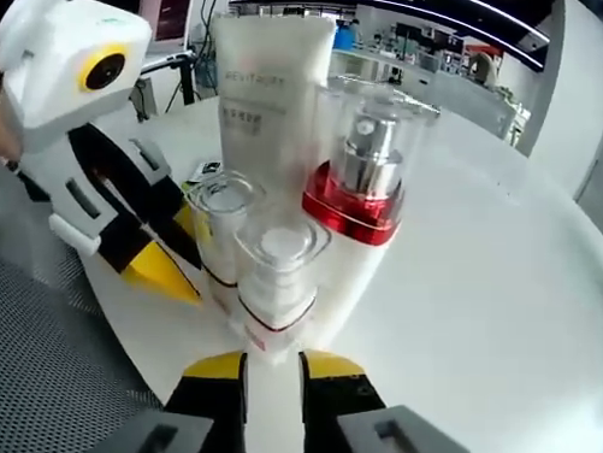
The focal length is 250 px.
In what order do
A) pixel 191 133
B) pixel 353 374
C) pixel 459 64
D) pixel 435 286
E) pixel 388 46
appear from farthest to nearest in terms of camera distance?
pixel 388 46 > pixel 459 64 > pixel 191 133 > pixel 435 286 > pixel 353 374

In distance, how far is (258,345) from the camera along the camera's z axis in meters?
0.125

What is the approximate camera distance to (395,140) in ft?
0.231

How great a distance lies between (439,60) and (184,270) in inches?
137.31

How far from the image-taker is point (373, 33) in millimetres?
3732

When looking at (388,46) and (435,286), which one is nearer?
(435,286)

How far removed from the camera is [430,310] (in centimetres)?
19.9

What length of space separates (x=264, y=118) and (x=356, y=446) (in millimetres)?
113

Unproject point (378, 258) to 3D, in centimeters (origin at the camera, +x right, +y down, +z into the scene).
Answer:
(3.0, 1.2, 9.5)

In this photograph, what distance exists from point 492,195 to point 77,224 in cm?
54.4

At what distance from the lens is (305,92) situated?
0.079 meters

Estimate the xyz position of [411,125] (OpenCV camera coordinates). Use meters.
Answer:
(0.032, -0.029, 0.065)

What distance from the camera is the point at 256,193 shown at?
0.317 feet

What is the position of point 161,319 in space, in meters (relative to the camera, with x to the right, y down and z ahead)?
(-0.108, 0.073, 0.167)

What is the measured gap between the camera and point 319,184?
0.305 feet

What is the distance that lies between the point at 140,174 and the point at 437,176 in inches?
16.12

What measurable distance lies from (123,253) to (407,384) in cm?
20.4

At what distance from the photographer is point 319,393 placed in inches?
2.97

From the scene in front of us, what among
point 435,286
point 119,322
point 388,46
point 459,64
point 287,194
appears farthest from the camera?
point 388,46

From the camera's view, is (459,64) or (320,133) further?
(459,64)

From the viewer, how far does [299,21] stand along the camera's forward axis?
0.215ft

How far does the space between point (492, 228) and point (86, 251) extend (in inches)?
17.40

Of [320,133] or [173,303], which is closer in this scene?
[320,133]
